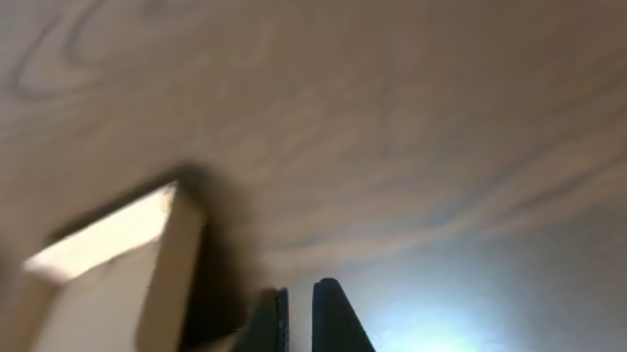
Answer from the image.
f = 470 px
* **viewer distance to the container at (116, 303):** 376 millimeters
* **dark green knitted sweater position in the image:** dark green knitted sweater not visible
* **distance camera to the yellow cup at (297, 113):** not visible
